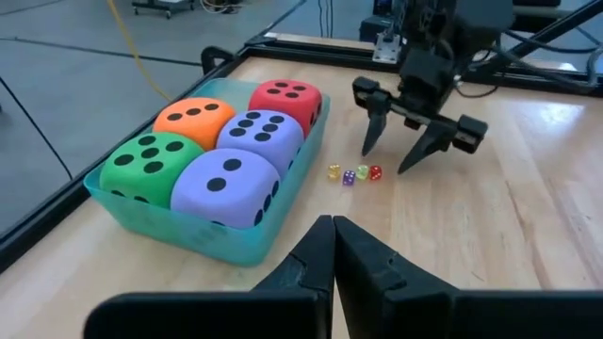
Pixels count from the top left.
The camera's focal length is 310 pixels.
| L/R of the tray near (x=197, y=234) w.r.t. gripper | left |
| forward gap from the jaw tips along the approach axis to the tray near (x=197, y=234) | 14 centimetres |
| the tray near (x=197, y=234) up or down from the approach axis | down |
